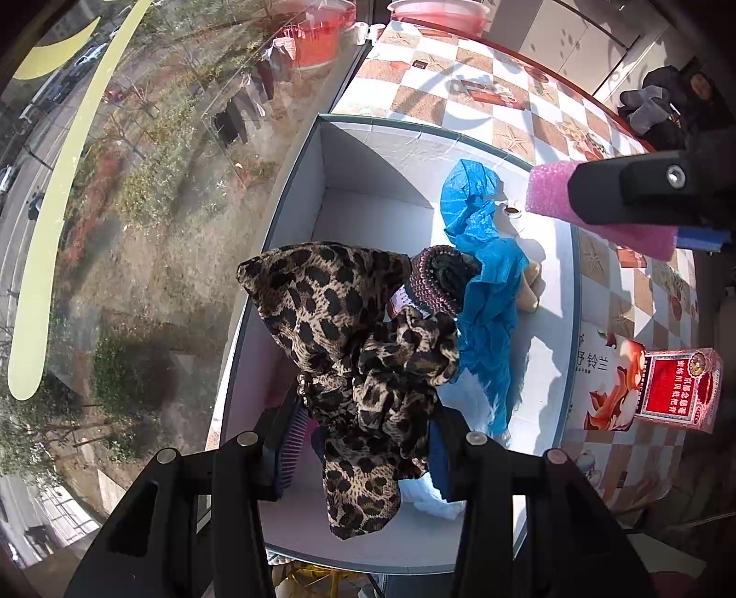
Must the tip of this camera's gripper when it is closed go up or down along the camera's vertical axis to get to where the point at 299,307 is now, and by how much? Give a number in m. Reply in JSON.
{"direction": "up", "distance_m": 0.037}

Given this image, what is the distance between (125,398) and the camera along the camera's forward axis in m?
1.013

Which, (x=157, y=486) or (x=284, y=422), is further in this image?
(x=284, y=422)

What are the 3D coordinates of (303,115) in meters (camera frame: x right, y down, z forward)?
(-0.316, -1.096, 1.259)

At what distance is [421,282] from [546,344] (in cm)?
10.7

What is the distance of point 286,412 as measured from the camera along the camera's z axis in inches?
3.54

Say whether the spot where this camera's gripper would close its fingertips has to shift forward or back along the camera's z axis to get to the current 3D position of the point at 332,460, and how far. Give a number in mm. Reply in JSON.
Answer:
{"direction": "back", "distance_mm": 39}

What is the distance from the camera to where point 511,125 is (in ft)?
0.910

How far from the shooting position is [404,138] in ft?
0.571

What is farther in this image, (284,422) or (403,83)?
(403,83)

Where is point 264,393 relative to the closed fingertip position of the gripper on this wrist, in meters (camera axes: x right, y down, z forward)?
(-0.071, 0.024, 0.063)

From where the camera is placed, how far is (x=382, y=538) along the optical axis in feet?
0.497

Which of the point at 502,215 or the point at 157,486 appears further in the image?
the point at 502,215

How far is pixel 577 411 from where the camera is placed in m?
0.168

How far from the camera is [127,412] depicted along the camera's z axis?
1.006 meters

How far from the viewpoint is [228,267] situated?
3.699 ft

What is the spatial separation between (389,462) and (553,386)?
0.451 feet

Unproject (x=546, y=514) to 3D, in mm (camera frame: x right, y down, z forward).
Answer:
(45, 49, 44)

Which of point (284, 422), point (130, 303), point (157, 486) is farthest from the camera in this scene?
point (130, 303)

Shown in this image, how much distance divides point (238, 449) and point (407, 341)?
62 mm

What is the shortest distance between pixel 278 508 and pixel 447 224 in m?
0.258

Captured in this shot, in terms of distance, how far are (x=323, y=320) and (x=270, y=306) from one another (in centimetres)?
1.8

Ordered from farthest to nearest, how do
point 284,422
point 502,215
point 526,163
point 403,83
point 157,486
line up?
1. point 403,83
2. point 502,215
3. point 526,163
4. point 284,422
5. point 157,486

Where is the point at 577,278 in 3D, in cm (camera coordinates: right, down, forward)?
(14.9, -2.5, 15.2)

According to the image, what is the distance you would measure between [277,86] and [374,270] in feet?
6.415

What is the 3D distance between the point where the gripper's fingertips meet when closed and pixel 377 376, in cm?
4.7

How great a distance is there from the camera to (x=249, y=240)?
45.37 inches
